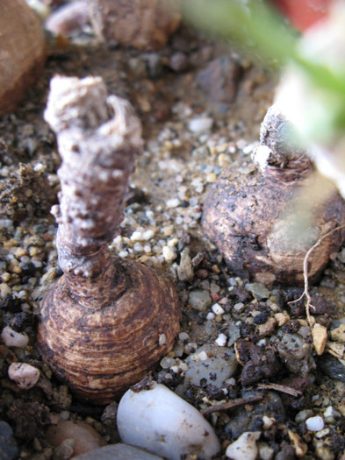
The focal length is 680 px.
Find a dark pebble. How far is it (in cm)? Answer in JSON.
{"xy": [118, 454], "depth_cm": 12.0}
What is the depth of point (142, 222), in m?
0.160
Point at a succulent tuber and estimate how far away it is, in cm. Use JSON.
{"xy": [96, 284], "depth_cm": 12.9}
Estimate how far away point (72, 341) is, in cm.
13.1
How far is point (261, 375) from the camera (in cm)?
13.3
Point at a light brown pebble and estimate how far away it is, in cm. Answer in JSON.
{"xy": [75, 434], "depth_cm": 12.8}
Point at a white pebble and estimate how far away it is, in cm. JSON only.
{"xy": [24, 375], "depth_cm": 12.8}
